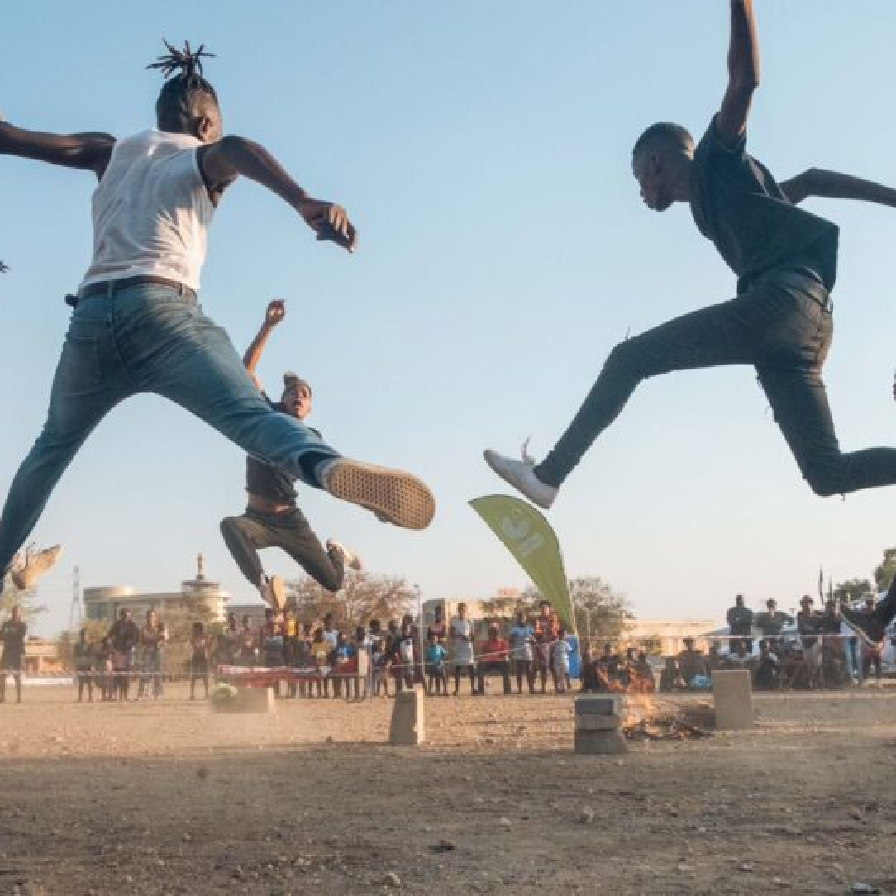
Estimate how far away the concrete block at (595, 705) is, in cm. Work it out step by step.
Edge pixels: (574, 704), (621, 704)
True size ≈ 31.9 cm
Size in the image = 621 - 574 = 47 px
Focal length ≈ 1070 px
Depth = focal length · true size / size in the image = 1070 · 31.9 / 47 = 726.2 cm
